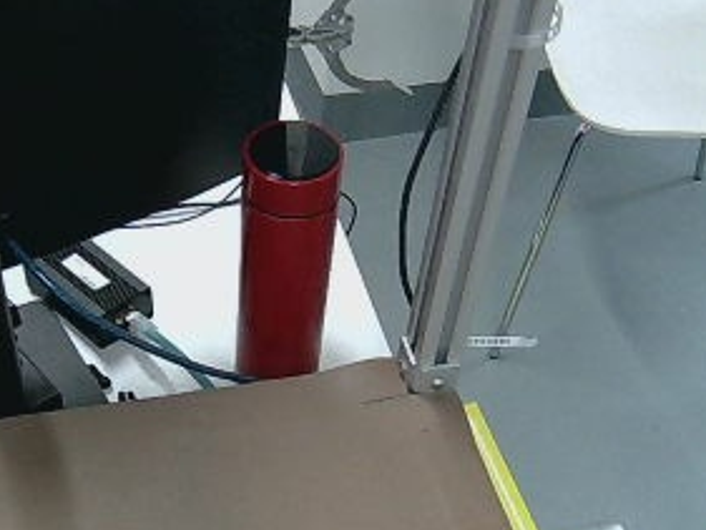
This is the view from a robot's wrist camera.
Find how much deeper the spot at pixel (644,202) is than the spot at pixel (111,109) in this image. Use a full sentence.
Taking the spot at pixel (111,109) as the reference, the spot at pixel (644,202) is farther away by 1644 millimeters.

Do you think the spot at pixel (428,350) or the spot at pixel (657,503) is closer to the camera? Use a full sentence.
From the camera's viewpoint, the closer of the spot at pixel (428,350) and the spot at pixel (657,503) is the spot at pixel (428,350).

Would you say the spot at pixel (516,393) sits under 4000 millimeters away from the camera?
yes

So how far is the spot at pixel (111,109) from the spot at pixel (657,503)? Use a full sentence.
Between the spot at pixel (111,109) and the spot at pixel (657,503), the distance is 1368 millimeters.

Looking at this photo, what's the depth of the spot at pixel (89,398)? Use a full sentence.
The spot at pixel (89,398) sits 839 millimeters from the camera.

